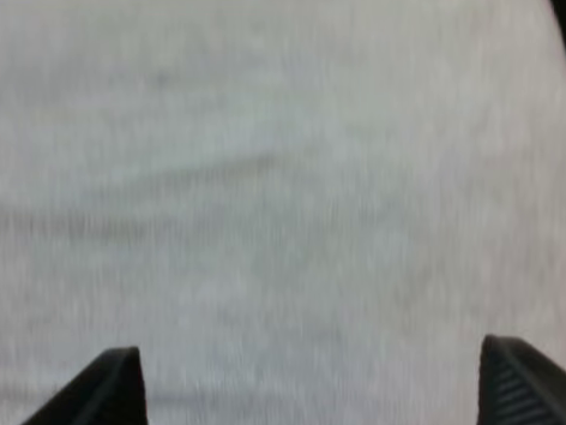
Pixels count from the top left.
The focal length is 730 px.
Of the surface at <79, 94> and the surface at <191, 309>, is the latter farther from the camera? No
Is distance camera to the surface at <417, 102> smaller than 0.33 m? No
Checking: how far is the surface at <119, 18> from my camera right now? About 0.617 m
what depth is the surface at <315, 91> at About 0.535 m
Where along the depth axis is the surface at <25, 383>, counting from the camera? About 0.395 m
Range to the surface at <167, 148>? About 0.510 m
